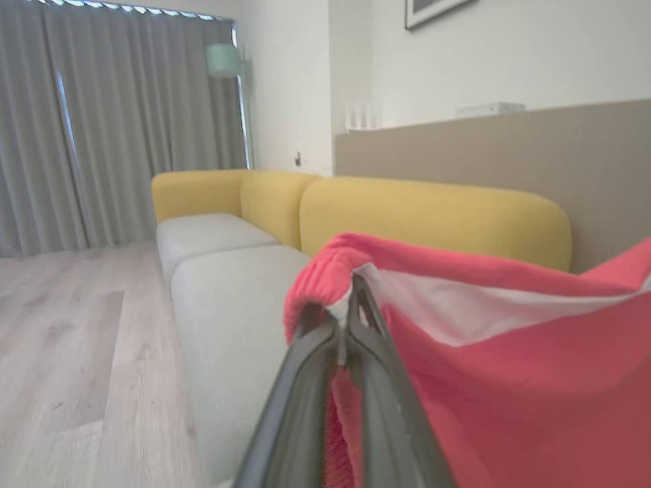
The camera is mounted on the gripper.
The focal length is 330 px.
camera range to point 316,209 = 1.49 m
estimated 3D distance, point 84,186 to point 13,58 = 1.08 m
distance from camera to point 150,399 = 1.10 m
closest between point 84,186 and point 274,85 = point 274,85
